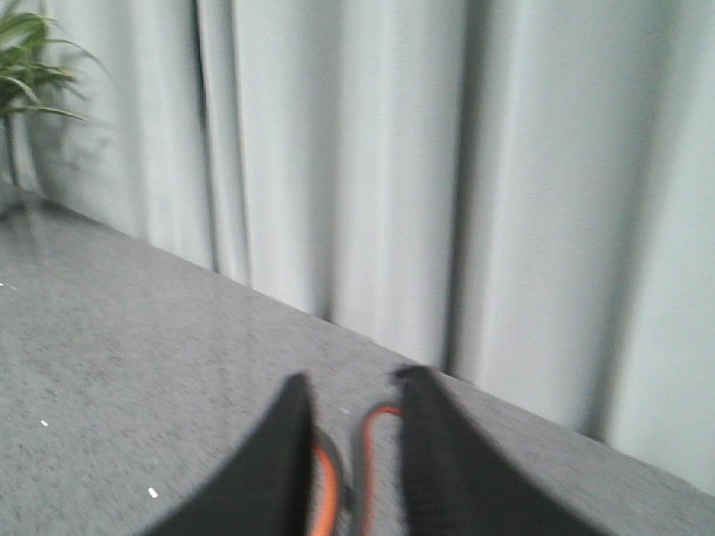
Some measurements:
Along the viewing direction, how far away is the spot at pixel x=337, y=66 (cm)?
52.4 cm.
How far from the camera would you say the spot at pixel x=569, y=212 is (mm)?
411 mm.
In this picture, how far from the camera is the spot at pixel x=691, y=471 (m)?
0.418 m.
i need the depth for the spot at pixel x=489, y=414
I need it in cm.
47.6 cm.
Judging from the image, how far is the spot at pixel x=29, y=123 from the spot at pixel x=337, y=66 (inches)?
25.7 in.
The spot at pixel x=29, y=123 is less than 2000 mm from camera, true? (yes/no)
Yes.
